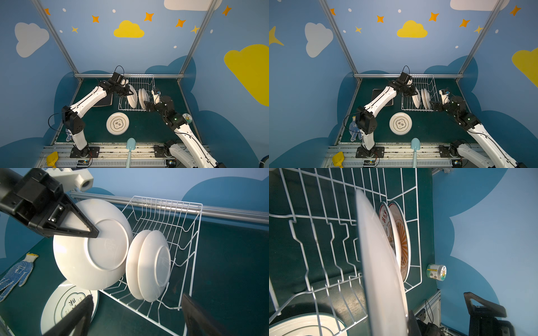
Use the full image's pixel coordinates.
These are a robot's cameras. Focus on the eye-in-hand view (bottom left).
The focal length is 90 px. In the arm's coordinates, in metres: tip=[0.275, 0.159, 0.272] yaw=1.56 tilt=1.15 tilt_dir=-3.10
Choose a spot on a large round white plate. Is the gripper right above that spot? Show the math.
Large round white plate: pixel (93, 258)
Where the gripper would land: (145, 317)
Error right in the image ≈ -0.086 m
Error up in the image ≈ 0.078 m
Image right, in the arm's axes = (cos(yaw), sin(yaw)) = (cos(1.56), sin(1.56)) = (0.011, 1.000)
Image up, in the arm's axes = (-sin(yaw), cos(yaw)) = (-1.000, 0.011)
Move = error right * image right + error up * image up = -0.086 * (0.011, 1.000) + 0.078 * (-1.000, 0.011) = (-0.079, -0.085) m
New position = tip + move = (0.275, 0.159) + (-0.079, -0.085) = (0.196, 0.074) m
Distance to move = sqrt((-0.079)^2 + (-0.085)^2) = 0.116 m
Lined up (within 0.02 m)? 0.116 >= 0.02, so no
